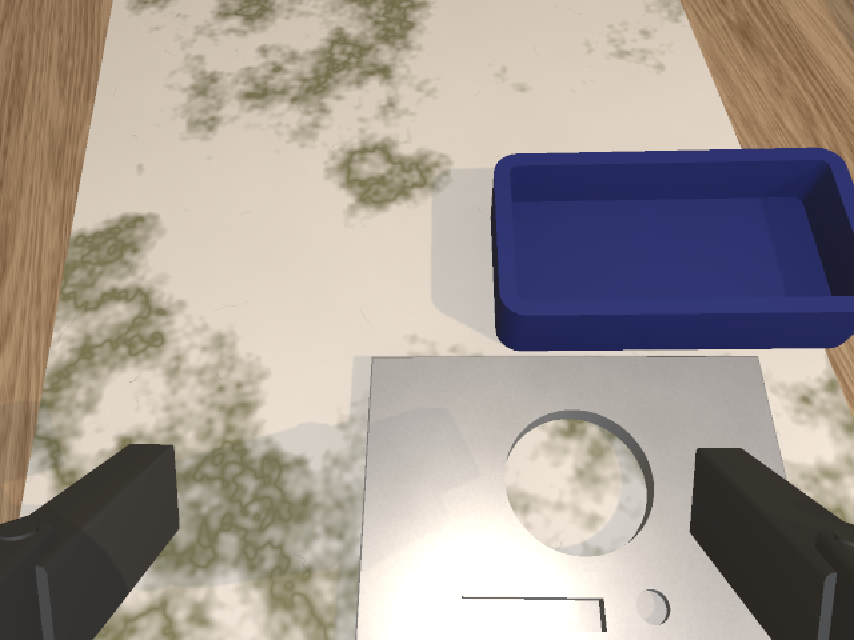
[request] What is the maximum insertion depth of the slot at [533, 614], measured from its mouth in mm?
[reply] 7 millimetres
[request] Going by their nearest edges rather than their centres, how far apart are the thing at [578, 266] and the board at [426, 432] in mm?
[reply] 6 millimetres
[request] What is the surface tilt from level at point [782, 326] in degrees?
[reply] 90°
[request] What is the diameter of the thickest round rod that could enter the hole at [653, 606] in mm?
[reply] 9 millimetres
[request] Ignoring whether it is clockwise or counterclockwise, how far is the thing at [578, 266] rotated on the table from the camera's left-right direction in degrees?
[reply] 1°
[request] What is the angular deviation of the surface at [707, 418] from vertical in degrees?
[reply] 90°
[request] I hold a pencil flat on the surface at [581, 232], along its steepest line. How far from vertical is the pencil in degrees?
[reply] 90°
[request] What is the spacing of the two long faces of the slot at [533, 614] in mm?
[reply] 8 millimetres
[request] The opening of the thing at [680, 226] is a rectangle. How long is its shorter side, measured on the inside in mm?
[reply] 51 millimetres
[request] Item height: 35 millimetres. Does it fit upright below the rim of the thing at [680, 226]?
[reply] no
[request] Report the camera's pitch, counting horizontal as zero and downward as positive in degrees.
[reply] 62°
